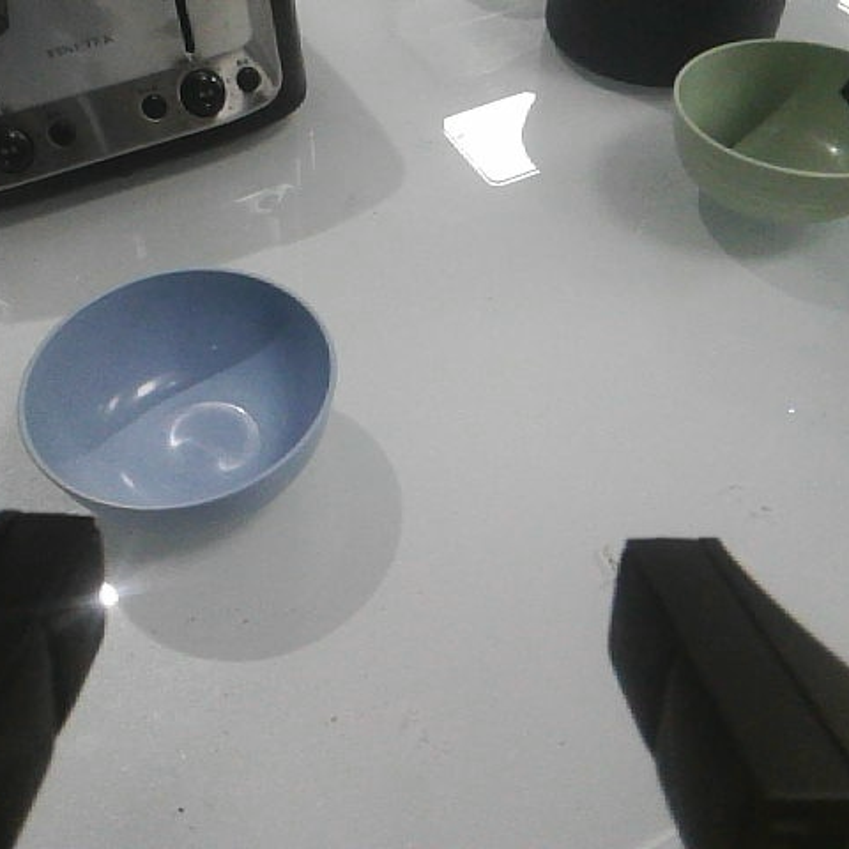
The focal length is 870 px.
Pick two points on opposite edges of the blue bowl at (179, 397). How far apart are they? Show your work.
Real span ~ 13.3 cm
Opposite edges: (22, 390), (331, 390)
Span in the image = 331 - 22 = 309 px
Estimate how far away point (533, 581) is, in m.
0.366
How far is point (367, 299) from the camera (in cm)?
47.7
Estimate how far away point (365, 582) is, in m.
0.370
